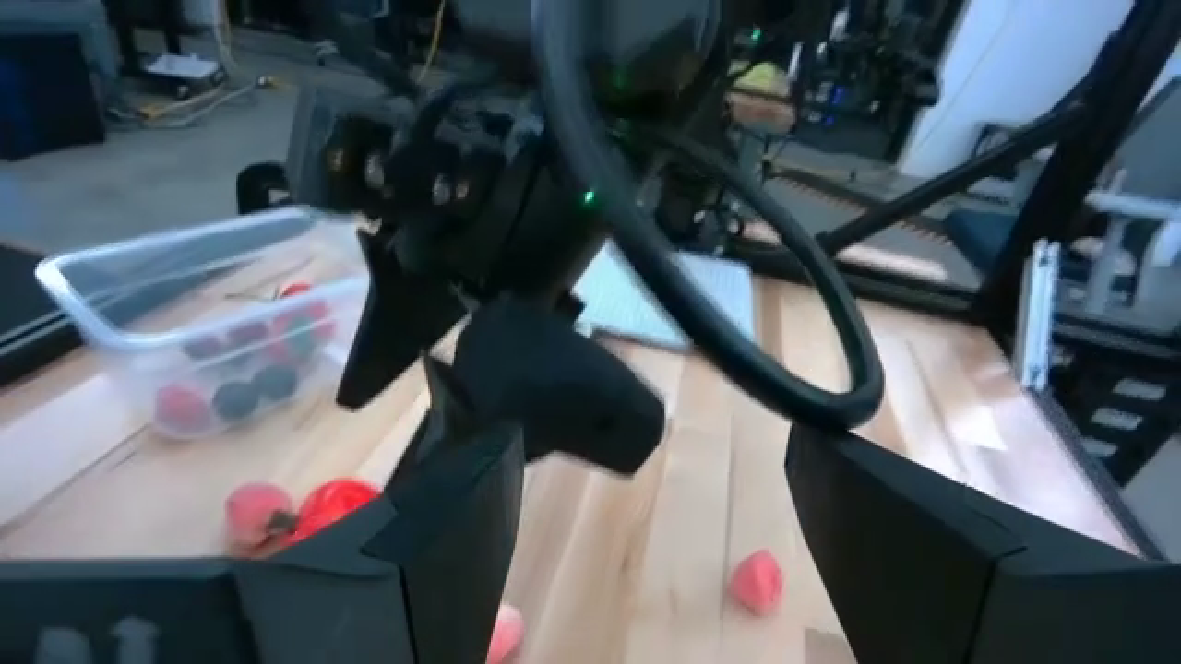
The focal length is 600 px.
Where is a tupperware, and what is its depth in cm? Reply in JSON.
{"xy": [248, 347], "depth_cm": 33.5}
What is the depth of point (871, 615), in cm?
7.9
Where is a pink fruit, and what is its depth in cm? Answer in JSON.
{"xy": [757, 581], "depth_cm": 31.3}
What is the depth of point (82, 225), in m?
2.303
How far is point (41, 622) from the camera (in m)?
0.037
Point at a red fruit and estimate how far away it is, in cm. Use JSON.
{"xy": [261, 506], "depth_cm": 29.5}
